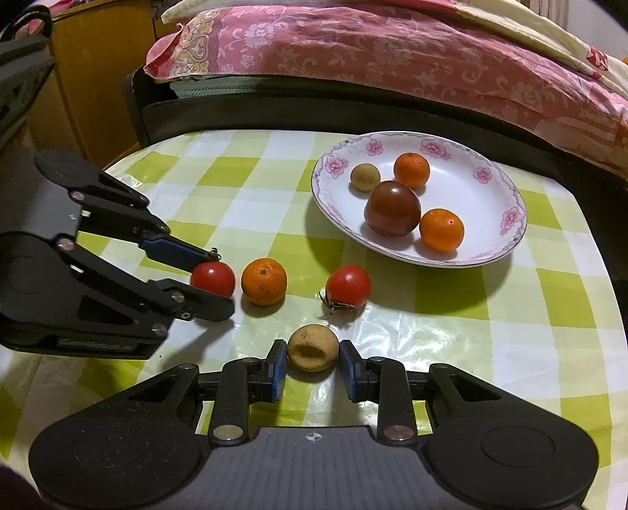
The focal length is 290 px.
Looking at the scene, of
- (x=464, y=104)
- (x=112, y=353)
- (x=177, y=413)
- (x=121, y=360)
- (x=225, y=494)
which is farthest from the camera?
(x=464, y=104)

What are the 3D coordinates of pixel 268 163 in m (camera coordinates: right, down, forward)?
(-0.051, -0.125, 0.299)

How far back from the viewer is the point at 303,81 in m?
0.30

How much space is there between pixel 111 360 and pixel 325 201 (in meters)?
0.20

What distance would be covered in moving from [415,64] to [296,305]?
28.4 centimetres

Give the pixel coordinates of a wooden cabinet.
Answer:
[98, 79]

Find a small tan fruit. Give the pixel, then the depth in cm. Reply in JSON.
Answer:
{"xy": [313, 348], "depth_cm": 14.2}

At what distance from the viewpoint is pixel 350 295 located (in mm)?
175

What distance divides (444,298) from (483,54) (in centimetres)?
27.3

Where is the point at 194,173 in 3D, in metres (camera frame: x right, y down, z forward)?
(-0.139, -0.119, 0.297)

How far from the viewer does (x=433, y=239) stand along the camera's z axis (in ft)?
0.63

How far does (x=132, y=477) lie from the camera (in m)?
0.03

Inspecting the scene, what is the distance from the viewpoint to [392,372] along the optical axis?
94mm

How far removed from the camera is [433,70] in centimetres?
24.1

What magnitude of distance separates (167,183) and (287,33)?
0.23 meters

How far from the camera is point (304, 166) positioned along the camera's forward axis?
0.950ft

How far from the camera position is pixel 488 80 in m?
0.22

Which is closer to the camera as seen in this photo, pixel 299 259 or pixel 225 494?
pixel 225 494

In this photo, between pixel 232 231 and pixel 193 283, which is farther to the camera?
pixel 232 231
